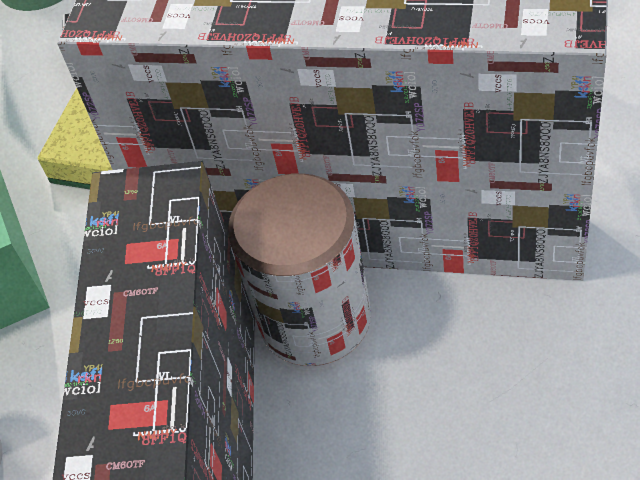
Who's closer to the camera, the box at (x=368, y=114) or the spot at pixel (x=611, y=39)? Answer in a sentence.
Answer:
Of the spot at pixel (x=611, y=39) and the box at (x=368, y=114), the one nearer the lens is the box at (x=368, y=114).
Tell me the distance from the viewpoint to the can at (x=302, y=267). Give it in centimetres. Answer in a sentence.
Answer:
The distance from the camera to the can at (x=302, y=267) is 61.9 cm.
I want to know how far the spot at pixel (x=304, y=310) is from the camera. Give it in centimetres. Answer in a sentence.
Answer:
Relative to the camera, the spot at pixel (x=304, y=310) sits at a depth of 64.9 cm.
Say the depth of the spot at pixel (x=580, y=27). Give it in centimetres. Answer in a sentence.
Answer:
Measured from the camera, the spot at pixel (x=580, y=27) is 56.8 cm away.
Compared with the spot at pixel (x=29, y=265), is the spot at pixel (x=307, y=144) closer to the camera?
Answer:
yes
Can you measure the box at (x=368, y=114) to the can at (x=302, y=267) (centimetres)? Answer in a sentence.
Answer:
Going straight from the box at (x=368, y=114) to the can at (x=302, y=267) covers 9.3 cm.
